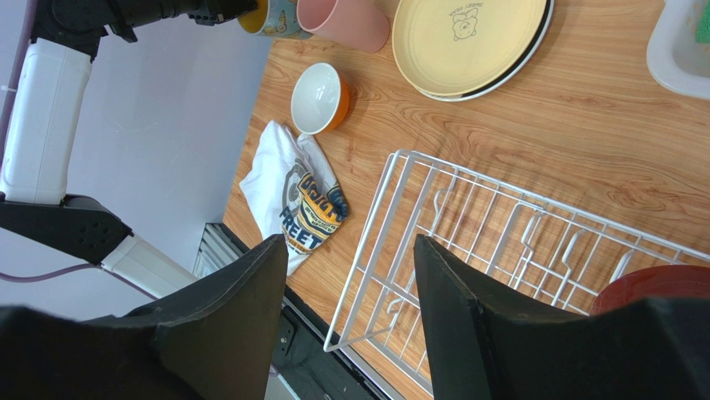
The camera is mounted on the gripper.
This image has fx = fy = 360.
[request] How much more forward travel do the fingers need to be level with the dish rack at (x=546, y=246) (centimeters)?
[reply] 13.0
[request] How far does the dish rack at (x=546, y=246) sit to either side of the jaws (centimeters)?
[reply] 21.8 to the right
